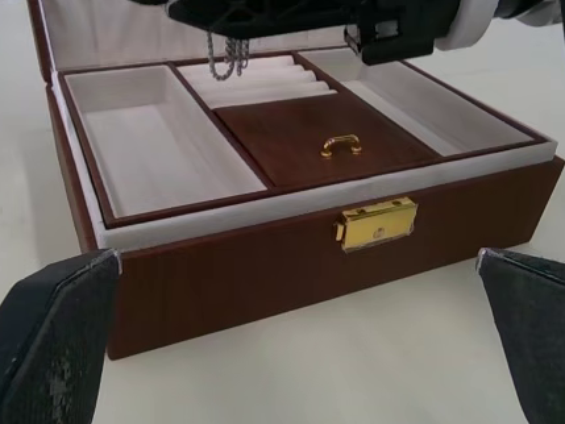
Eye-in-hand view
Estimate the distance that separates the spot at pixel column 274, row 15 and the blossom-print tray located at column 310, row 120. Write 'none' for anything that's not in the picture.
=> none
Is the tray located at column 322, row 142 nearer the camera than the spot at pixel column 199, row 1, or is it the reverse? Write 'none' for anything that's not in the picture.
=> the spot at pixel column 199, row 1
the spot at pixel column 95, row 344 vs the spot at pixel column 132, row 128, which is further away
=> the spot at pixel column 132, row 128
